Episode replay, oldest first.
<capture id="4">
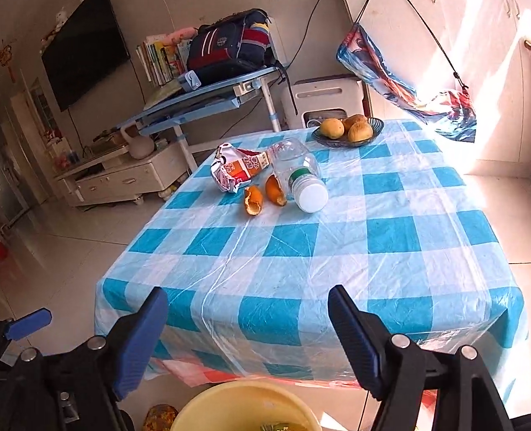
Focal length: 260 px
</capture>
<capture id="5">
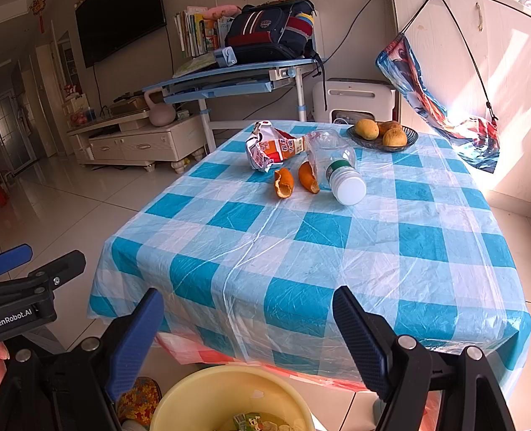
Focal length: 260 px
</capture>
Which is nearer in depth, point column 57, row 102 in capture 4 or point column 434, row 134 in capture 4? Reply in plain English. point column 434, row 134 in capture 4
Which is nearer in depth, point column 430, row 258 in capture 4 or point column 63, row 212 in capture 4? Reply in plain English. Pretty sure it's point column 430, row 258 in capture 4.
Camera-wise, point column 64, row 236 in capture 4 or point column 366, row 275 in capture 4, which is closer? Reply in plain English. Going with point column 366, row 275 in capture 4.
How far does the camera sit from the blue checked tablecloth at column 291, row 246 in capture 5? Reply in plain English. That's 0.256m.
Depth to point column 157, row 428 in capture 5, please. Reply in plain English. About 0.234m.
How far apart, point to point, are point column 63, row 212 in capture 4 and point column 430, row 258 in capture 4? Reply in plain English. They're about 3.130m apart.
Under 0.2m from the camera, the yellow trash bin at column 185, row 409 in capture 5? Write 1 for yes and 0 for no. 0
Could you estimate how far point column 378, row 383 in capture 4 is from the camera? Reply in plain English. 0.061m or so.
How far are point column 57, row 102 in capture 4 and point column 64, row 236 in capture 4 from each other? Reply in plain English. About 1.355m, straight-line.
